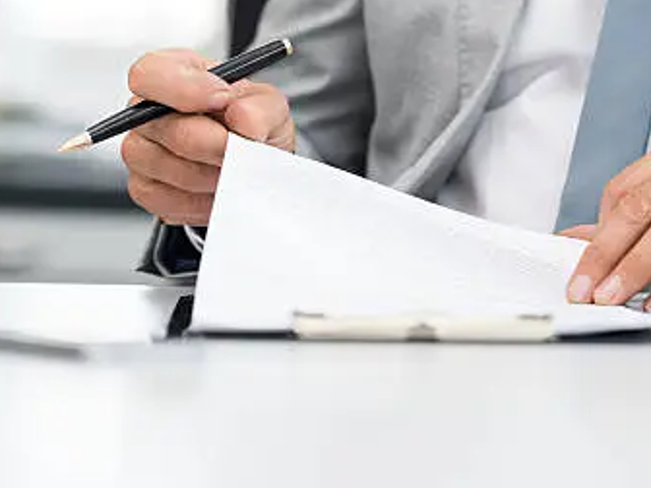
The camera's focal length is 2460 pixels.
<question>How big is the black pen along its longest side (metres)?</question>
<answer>0.15 meters.</answer>
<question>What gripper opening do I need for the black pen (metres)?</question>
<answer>0.01 meters.</answer>
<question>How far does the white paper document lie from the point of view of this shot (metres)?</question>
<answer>1.24 meters.</answer>
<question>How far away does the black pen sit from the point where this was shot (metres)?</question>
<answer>1.42 meters.</answer>
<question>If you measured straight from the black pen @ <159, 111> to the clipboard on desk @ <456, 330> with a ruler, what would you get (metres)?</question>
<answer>0.32 meters.</answer>
